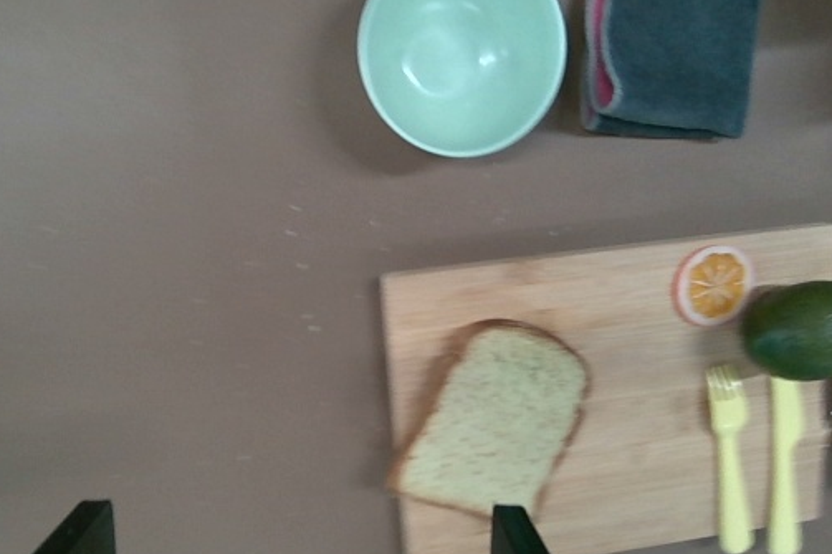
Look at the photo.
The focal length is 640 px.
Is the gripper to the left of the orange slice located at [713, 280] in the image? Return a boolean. true
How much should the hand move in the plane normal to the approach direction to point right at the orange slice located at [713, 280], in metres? right by 0.269 metres, then up by 0.031 metres
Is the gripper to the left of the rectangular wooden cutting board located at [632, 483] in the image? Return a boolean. true
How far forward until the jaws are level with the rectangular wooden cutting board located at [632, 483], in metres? 0.304 metres
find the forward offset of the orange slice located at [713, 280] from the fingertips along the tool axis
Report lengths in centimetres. 28.8 centimetres
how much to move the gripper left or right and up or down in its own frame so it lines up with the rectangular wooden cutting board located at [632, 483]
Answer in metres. right by 0.227 metres, then down by 0.126 metres
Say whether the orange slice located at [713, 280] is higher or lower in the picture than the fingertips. higher
